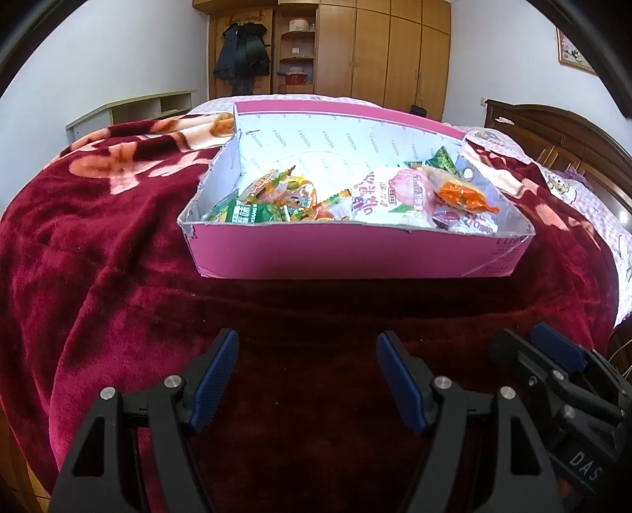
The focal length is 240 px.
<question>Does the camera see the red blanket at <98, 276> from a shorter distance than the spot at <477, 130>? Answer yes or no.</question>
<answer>yes</answer>
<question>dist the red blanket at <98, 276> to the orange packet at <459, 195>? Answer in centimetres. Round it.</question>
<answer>roughly 27 cm</answer>
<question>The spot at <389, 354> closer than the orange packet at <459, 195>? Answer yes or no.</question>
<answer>yes</answer>
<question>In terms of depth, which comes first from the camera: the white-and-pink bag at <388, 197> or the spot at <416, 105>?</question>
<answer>the white-and-pink bag at <388, 197></answer>
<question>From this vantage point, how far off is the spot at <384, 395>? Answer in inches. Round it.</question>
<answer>roughly 5 in</answer>
